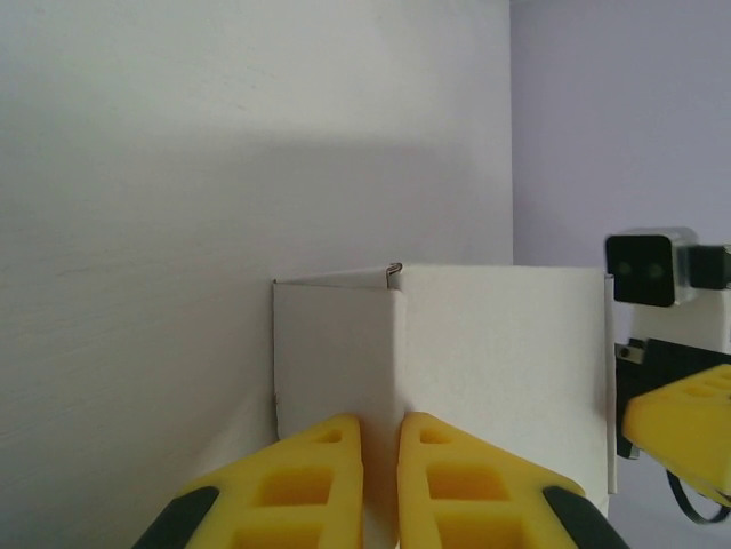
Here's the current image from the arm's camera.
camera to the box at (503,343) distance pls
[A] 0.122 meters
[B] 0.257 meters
A
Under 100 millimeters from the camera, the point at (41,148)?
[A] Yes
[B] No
A
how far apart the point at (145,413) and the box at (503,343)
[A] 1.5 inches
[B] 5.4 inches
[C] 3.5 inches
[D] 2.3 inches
C
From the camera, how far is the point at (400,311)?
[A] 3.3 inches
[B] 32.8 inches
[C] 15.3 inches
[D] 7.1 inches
A
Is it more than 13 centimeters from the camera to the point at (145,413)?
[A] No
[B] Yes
A
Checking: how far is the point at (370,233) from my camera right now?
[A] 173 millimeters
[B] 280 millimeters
A
